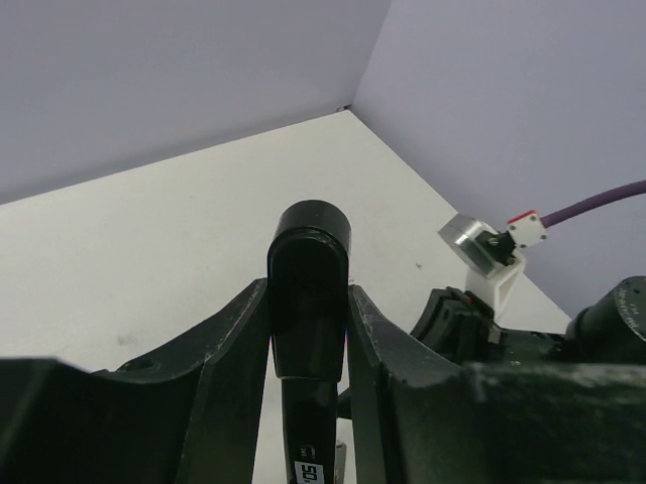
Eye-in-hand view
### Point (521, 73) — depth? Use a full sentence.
Point (521, 73) has a depth from the camera of 25 in.

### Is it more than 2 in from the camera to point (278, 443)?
Yes.

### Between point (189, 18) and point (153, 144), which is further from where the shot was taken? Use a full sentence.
In terms of distance to the camera, between point (153, 144) and point (189, 18) the larger belongs to point (153, 144).

